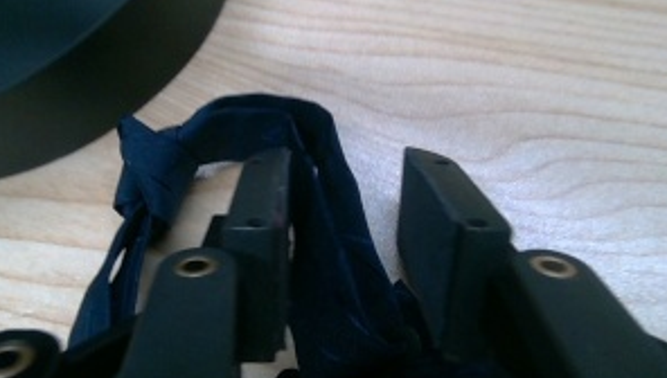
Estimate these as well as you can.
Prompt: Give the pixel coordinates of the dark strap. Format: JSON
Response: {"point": [325, 230]}

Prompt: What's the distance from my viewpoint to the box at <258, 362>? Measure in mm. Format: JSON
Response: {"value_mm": null}

